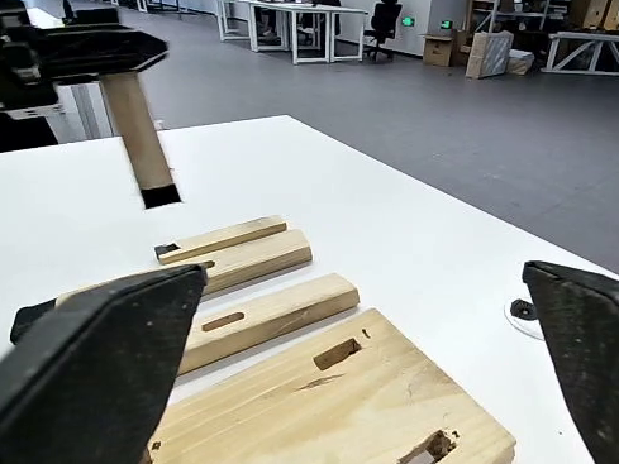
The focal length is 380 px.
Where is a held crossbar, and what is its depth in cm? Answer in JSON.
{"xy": [139, 138], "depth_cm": 26.9}
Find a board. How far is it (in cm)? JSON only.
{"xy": [317, 436], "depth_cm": 22.0}
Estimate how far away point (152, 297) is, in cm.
7.6
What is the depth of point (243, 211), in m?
0.487
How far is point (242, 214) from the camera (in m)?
0.481
